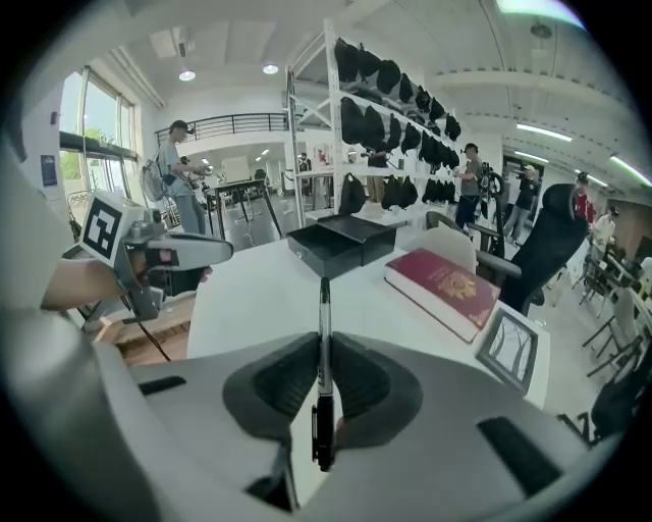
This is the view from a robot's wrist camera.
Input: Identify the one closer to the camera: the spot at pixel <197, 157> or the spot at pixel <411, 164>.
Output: the spot at pixel <411, 164>
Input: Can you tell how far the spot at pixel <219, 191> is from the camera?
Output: 129.1 cm
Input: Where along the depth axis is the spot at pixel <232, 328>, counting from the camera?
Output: 24.8 cm
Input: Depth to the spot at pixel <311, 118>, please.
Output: 90.8 cm
